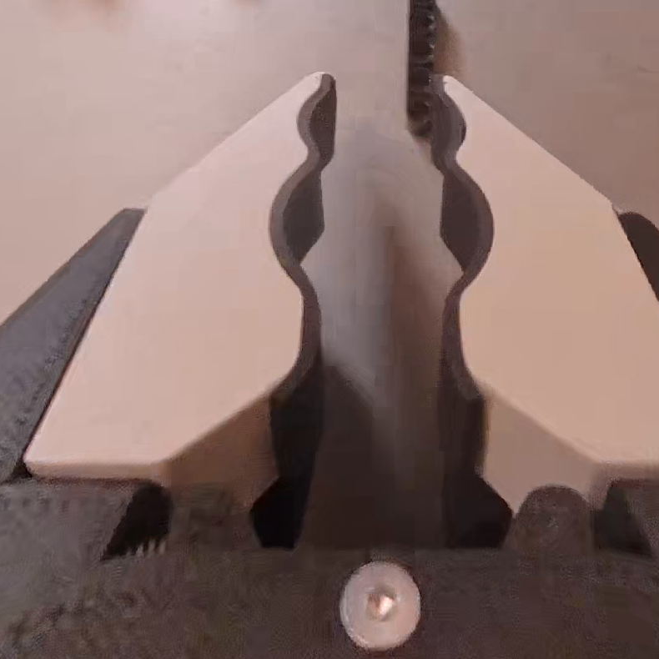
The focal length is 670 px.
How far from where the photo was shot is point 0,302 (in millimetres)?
169

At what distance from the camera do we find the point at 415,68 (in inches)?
6.11

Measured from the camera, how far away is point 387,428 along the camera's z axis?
0.158 meters

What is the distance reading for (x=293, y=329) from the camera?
0.265 ft

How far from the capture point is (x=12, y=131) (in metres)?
0.171

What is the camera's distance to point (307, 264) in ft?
0.531

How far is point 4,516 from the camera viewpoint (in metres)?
0.069
